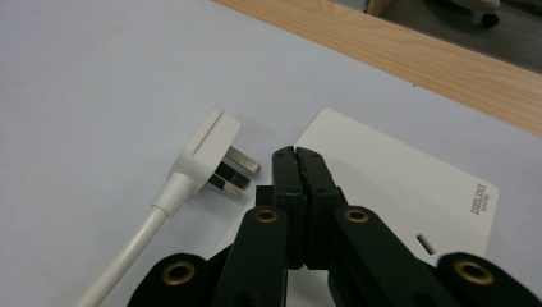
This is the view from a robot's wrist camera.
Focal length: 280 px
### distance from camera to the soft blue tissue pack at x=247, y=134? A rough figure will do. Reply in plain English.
I don't see the soft blue tissue pack anywhere in the frame.

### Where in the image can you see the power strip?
x=398, y=186

